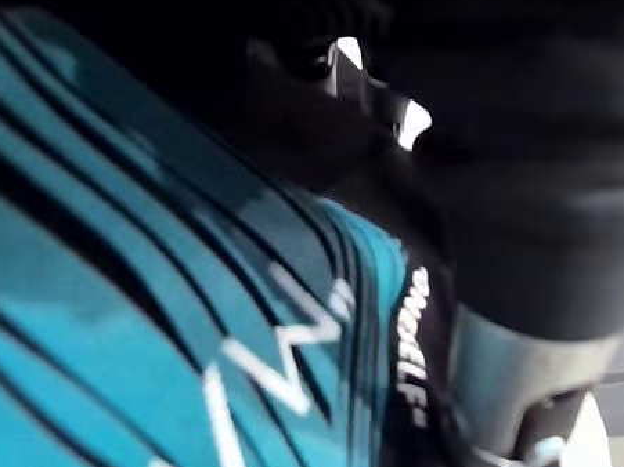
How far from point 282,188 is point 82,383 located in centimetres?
4.3

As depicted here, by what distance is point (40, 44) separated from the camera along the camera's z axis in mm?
60

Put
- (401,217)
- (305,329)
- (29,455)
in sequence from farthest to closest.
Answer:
1. (401,217)
2. (305,329)
3. (29,455)

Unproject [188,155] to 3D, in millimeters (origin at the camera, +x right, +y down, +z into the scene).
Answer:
(-19, -12, 67)

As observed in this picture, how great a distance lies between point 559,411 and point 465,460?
19 mm

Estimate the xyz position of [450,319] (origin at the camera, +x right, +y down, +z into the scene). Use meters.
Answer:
(0.025, 0.015, 0.073)

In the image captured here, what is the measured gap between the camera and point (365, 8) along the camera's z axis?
0.258 feet

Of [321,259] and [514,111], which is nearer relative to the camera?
[514,111]

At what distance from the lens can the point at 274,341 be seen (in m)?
0.07

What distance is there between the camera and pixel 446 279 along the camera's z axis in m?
0.08

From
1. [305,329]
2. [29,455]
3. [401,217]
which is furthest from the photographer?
[401,217]

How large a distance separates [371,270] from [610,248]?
0.04 m

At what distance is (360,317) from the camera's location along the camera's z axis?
0.08m

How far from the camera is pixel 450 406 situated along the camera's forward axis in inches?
2.79

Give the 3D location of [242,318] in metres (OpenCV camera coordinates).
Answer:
(-0.010, 0.013, 0.063)

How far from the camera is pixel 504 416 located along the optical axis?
64 millimetres

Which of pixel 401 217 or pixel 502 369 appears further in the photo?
pixel 401 217

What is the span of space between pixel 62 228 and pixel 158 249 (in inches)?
0.45

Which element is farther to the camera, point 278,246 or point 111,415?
point 278,246

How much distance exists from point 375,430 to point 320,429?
0.042 ft

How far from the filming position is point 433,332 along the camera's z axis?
0.08m

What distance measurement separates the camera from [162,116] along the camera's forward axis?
0.218ft
